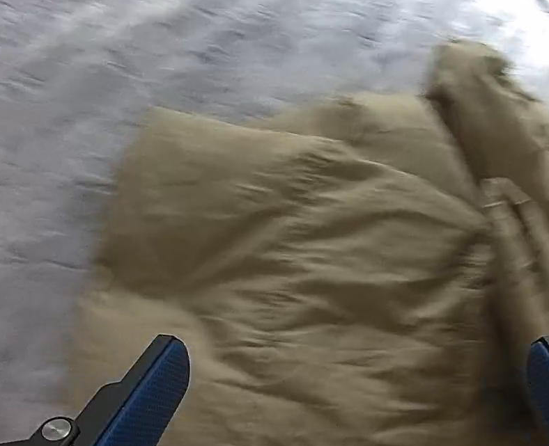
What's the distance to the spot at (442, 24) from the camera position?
15.1 in

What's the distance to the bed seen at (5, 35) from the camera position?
10.6 in

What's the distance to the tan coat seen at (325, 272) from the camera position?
7.6 in

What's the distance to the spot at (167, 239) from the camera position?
7.6 in

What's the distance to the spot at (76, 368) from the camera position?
6.6 in

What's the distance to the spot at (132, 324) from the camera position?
7.1 in

